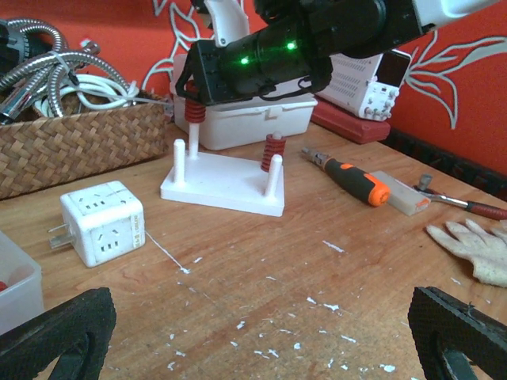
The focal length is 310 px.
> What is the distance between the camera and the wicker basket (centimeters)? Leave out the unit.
34.9
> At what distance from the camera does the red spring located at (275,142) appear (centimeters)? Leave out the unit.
44.2
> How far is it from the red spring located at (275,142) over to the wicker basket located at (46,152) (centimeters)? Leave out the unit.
28.3
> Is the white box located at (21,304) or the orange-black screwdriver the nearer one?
white box
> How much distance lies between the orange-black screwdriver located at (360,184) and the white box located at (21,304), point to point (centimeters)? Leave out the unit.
40.4
